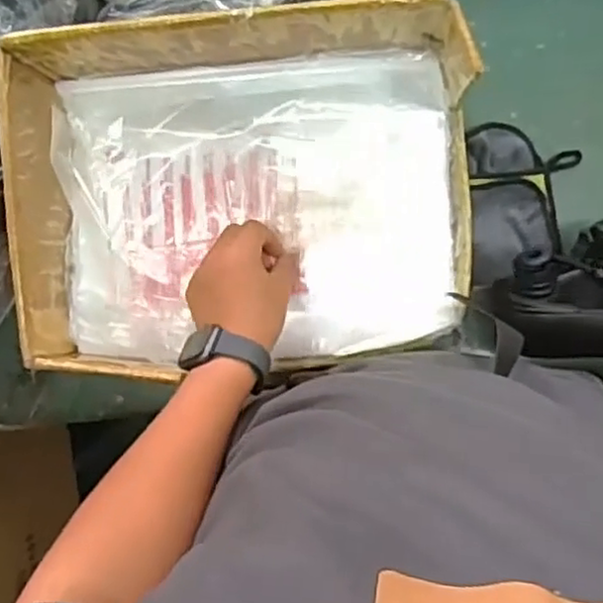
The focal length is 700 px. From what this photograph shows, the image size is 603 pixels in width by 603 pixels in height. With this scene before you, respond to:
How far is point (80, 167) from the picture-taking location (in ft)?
2.385

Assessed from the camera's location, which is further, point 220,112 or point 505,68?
point 505,68

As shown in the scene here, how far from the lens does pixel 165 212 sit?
2.420 feet

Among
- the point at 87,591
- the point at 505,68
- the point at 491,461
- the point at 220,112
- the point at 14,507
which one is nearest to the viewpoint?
the point at 491,461

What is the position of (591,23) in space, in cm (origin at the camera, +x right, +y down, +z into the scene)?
(31.5, -30.3, 76.3)

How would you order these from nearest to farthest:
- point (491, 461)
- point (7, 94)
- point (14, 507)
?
point (491, 461)
point (7, 94)
point (14, 507)

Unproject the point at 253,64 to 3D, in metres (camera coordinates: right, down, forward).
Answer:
(-0.049, -0.242, 0.705)

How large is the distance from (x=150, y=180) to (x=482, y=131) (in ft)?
1.192

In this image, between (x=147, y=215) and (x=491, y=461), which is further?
(x=147, y=215)

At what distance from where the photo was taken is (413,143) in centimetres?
72.1

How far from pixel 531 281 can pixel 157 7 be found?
427 millimetres

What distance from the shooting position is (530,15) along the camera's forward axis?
2.508ft

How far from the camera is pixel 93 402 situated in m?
0.827

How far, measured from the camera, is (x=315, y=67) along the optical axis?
70.2cm

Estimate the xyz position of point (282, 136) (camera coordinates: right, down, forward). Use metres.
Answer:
(-0.020, -0.173, 0.726)

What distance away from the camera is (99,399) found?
2.717 ft

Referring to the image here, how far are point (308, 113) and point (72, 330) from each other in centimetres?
32.6

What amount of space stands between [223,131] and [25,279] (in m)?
0.250

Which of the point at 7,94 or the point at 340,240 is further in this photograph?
the point at 340,240

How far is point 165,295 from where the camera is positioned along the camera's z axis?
73.5 cm

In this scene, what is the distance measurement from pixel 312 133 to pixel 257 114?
0.198 ft

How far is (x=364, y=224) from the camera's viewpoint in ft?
2.454

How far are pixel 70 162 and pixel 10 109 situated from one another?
106 mm
